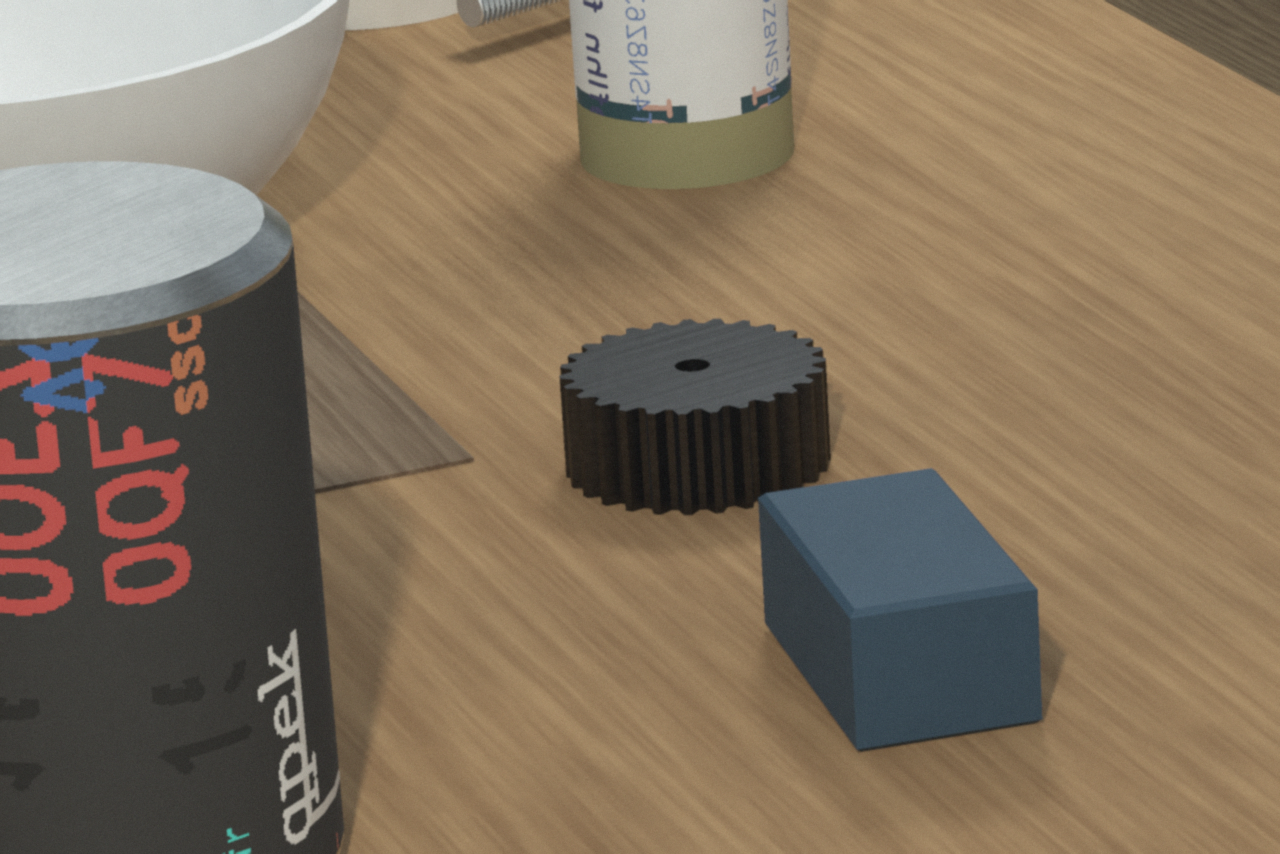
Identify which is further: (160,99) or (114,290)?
(160,99)

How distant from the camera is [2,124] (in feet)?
3.528

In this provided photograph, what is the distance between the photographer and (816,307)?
1113 millimetres

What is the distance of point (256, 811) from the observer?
0.853 metres

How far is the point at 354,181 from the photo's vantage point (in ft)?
3.951

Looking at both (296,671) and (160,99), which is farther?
(160,99)

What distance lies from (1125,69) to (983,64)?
0.033m

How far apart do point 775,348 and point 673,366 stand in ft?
0.067

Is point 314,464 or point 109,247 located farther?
point 314,464

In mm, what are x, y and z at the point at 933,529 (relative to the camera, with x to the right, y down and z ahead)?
(50, 17, 933)

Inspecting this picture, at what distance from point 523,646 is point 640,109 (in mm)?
246

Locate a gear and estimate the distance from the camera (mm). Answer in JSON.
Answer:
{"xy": [694, 416], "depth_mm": 1009}

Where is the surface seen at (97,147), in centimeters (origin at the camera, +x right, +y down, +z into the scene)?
(-10.7, -5.5, 108.4)

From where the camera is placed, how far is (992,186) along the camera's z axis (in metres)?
1.176

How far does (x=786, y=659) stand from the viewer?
0.950 m

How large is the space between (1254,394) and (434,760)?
0.212m

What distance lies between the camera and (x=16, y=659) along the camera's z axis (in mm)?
833

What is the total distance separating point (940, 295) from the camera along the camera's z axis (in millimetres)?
1115
